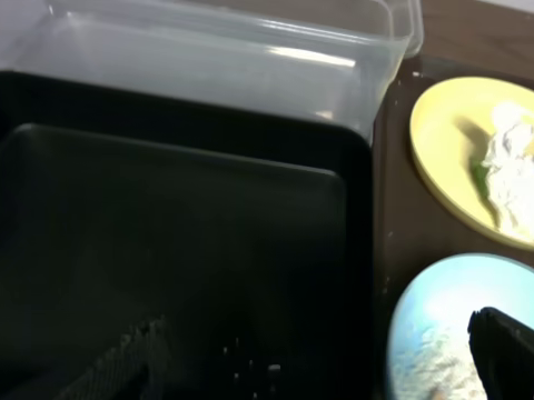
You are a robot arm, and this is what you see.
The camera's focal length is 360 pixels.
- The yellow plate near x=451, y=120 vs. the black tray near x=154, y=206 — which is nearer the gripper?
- The black tray
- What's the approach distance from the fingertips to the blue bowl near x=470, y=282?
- 11.1 centimetres
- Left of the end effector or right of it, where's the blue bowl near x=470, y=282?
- Right
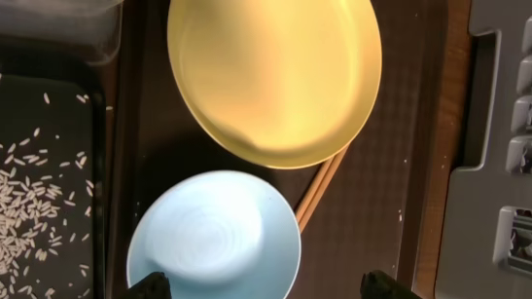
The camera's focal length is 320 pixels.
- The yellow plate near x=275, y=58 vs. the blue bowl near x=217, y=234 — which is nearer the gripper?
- The blue bowl
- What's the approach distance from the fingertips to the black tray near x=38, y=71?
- 13.5 centimetres
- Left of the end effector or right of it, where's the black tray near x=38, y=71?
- Left
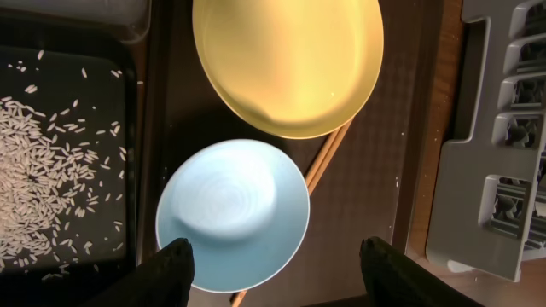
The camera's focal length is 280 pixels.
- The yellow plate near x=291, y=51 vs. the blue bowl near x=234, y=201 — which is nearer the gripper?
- The blue bowl
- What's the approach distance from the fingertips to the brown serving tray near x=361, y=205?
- 18.8 centimetres
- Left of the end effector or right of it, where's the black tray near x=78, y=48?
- Left
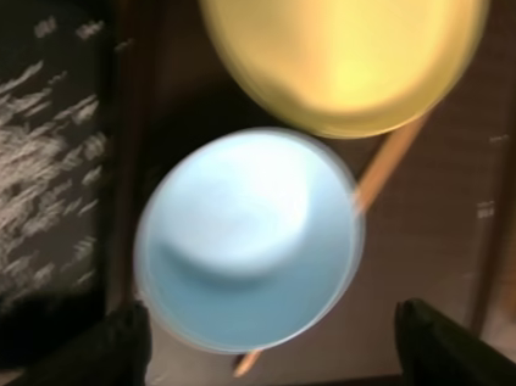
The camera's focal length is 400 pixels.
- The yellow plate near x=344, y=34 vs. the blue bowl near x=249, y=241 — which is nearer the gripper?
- The blue bowl
